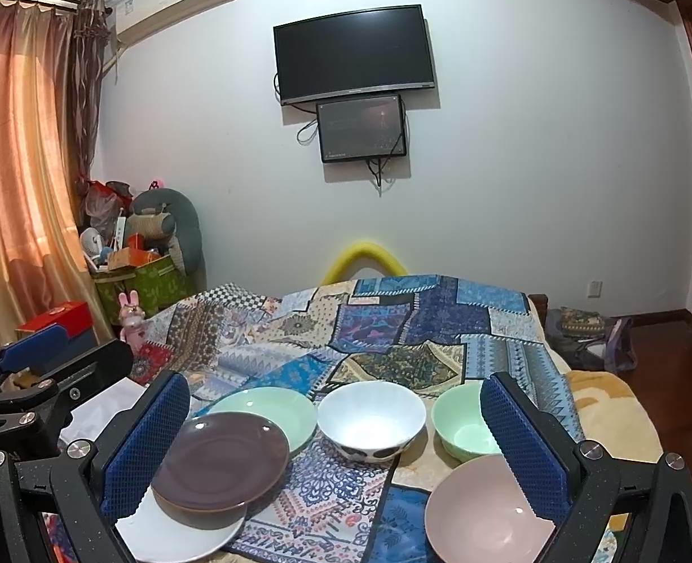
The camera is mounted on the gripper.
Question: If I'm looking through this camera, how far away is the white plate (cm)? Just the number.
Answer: 27.4

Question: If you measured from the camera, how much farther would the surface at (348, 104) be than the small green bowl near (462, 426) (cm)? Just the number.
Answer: 94.5

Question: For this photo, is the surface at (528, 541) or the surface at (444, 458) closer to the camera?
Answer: surface at (528, 541)

